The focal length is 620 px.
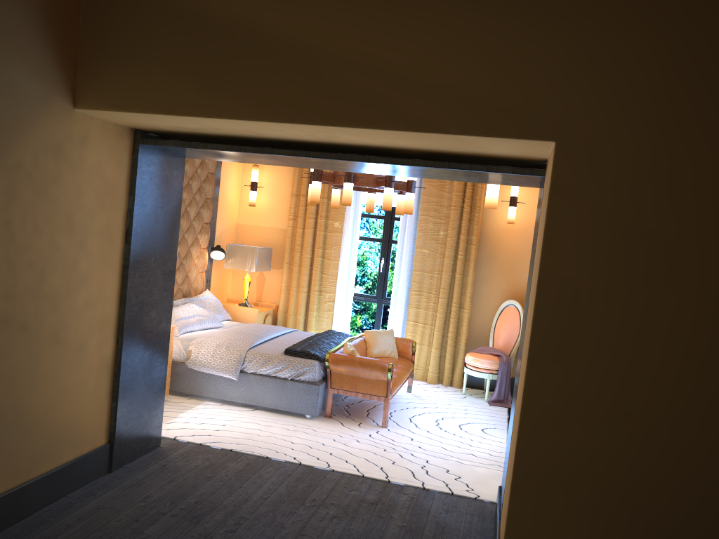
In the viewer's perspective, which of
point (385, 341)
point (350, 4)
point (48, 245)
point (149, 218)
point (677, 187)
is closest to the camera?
point (677, 187)

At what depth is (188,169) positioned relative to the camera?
22.1ft

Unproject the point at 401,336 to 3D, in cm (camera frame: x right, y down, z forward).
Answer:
(52, 67, 771)

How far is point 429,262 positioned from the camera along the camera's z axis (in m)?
7.60

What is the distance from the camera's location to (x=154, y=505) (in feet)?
11.9

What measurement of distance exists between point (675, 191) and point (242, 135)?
2.31 meters

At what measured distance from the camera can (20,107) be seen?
2.97 metres

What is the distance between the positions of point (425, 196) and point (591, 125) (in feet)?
15.9

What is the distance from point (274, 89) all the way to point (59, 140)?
1185mm

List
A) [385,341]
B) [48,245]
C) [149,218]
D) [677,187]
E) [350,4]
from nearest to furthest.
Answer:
[677,187] < [350,4] < [48,245] < [149,218] < [385,341]

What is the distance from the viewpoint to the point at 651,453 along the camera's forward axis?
9.00ft

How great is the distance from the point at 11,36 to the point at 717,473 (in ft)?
12.2

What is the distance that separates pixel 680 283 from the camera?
2.68 metres

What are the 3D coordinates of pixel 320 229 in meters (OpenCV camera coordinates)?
(-0.49, -0.67, 7.83)

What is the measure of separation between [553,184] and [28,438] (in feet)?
9.70

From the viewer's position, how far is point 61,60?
10.5ft

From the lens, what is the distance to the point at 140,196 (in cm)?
395

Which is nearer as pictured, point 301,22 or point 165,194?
point 301,22

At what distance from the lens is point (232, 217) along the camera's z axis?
816 centimetres

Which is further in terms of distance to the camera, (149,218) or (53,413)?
(149,218)

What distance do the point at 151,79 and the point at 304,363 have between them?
3035mm

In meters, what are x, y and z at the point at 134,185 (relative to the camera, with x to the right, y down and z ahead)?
(-1.40, -0.61, 3.89)

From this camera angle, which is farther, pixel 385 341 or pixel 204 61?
pixel 385 341
